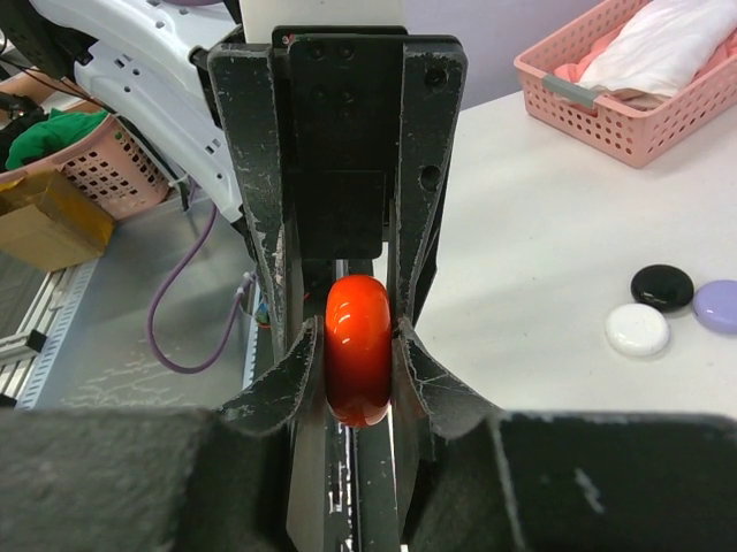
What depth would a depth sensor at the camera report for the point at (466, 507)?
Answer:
44 millimeters
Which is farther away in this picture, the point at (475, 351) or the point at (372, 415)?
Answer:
the point at (475, 351)
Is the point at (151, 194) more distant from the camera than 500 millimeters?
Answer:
yes
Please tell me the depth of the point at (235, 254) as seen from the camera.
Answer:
673 millimeters
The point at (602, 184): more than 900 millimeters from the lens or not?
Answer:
no
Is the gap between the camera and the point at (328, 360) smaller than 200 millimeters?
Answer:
yes
